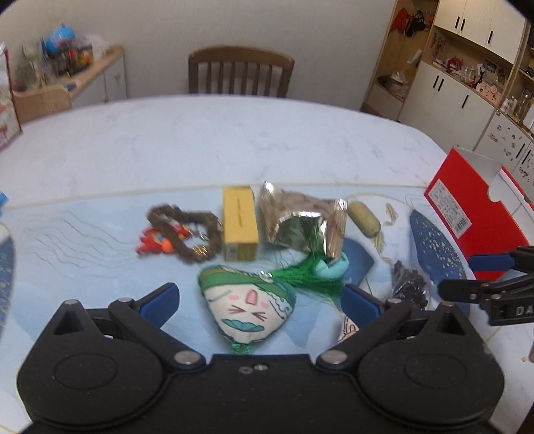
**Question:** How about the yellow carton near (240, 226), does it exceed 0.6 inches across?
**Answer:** yes

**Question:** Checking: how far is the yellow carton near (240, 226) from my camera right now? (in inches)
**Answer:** 8.9 inches

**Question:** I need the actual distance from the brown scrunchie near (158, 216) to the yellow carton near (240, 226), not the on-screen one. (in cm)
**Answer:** 8.1 centimetres

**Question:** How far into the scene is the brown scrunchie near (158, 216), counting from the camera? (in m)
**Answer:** 0.228 metres

